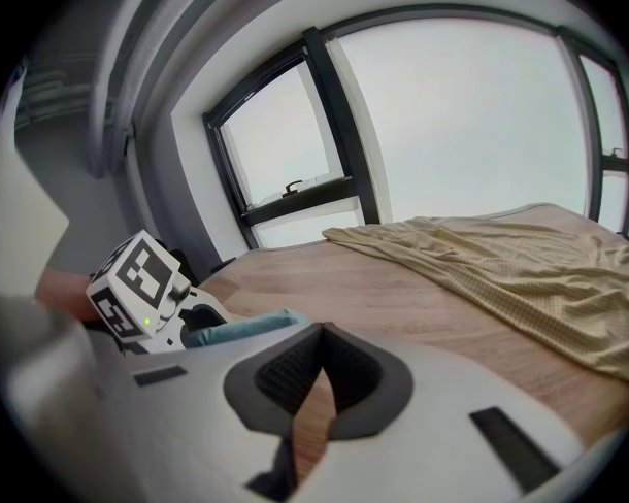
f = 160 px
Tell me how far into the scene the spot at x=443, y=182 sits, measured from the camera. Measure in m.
Estimated at 0.601 m.
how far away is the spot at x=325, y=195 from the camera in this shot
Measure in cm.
Its depth is about 83.4 cm.
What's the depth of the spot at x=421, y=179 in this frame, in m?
That's 0.646 m.
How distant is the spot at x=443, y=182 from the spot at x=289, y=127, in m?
approx 0.908 m
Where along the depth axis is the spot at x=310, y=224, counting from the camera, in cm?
The spot at x=310, y=224 sits about 99.7 cm away.
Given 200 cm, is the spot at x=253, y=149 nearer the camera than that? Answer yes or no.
yes
